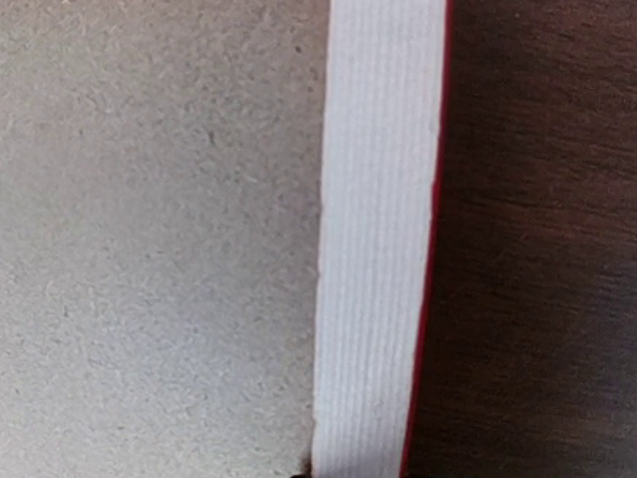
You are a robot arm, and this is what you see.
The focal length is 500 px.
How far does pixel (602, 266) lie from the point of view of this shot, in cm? Roughly 7.6 cm from the viewpoint.
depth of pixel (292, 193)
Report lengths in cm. It's roughly 8.7 cm from the lens.
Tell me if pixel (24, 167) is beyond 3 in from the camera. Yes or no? Yes.
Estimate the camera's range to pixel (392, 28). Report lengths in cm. 6.6 cm, roughly.
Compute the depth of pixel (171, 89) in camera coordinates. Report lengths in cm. It's 8.8 cm away.
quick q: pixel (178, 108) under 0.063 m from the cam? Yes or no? No.
